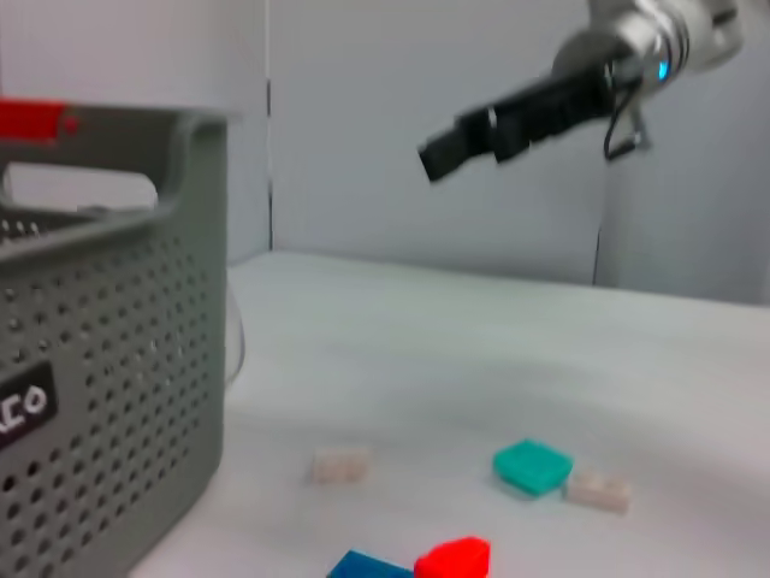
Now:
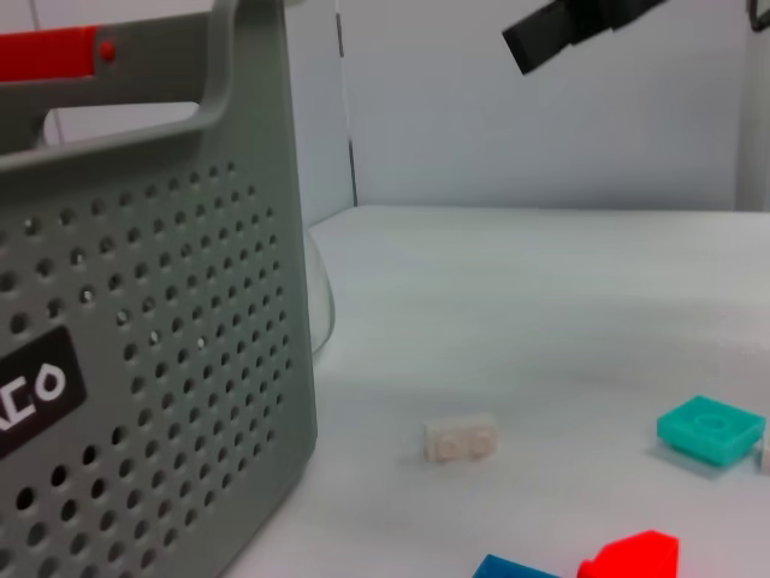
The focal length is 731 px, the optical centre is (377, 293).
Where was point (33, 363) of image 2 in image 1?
[25, 384]
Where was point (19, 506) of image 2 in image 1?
[4, 489]
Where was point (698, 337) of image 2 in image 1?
[540, 393]
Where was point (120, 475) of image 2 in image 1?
[74, 472]
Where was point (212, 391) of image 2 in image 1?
[145, 413]
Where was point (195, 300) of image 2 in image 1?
[139, 343]
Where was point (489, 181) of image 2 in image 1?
[393, 239]
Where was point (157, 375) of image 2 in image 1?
[106, 398]
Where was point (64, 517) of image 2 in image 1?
[32, 500]
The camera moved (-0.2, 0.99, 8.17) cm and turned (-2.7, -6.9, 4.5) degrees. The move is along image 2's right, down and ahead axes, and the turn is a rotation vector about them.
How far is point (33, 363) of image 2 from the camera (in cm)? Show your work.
In image 1: (25, 384)
Lens distortion: small
Without the rotation = (25, 384) rotated by (2.7, 6.9, -4.5) degrees = (136, 368)
Disparity in x = 136 − 33 = 103 px
Pixels from centre = 136 − 377 = -241 px
Depth = (focal length × move right − pixels from centre × move ahead) / disparity = (731 × (-0.2) − (-241) × 8.17) / 103 = (-146.2 − (-1968.97)) / 103 = 1822.77 / 103 = 17.7 cm
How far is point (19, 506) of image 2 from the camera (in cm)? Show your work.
In image 1: (4, 489)
Lens distortion: small
Without the rotation = (4, 489) rotated by (2.7, 6.9, -4.5) degrees = (126, 467)
Disparity in x = 126 − 19 = 107 px
Pixels from centre = 126 − 377 = -251 px
Depth = (focal length × move right − pixels from centre × move ahead) / disparity = (731 × (-0.2) − (-251) × 8.17) / 107 = (-146.2 − (-2050.67)) / 107 = 1904.47 / 107 = 17.8 cm
